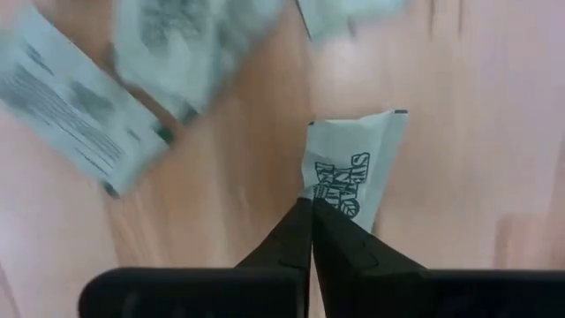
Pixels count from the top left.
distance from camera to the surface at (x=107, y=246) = 11.2 cm
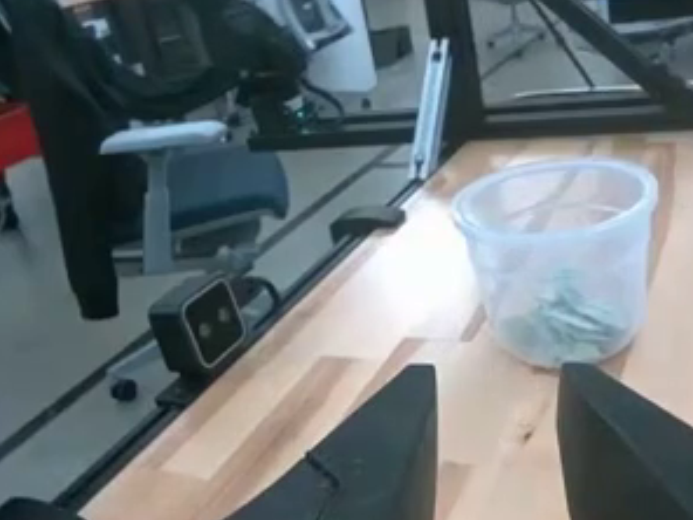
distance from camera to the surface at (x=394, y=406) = 8.9 cm
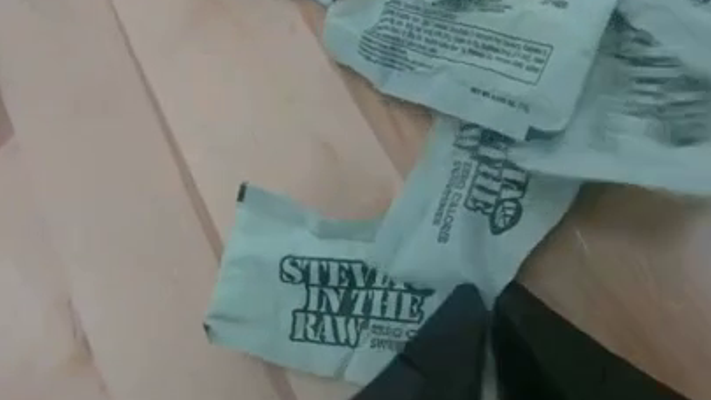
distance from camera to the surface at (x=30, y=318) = 13.4 cm
